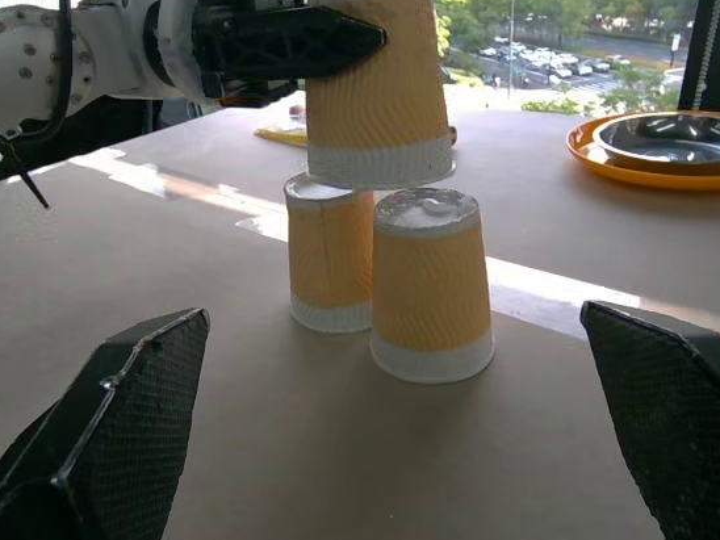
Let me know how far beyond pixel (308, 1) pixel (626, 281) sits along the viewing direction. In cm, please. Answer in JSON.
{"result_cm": 11.3}

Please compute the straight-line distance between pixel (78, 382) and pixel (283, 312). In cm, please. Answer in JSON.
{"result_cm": 28.3}

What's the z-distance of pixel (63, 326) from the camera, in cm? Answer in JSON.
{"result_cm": 36.0}

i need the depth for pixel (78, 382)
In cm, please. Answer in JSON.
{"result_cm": 6.7}

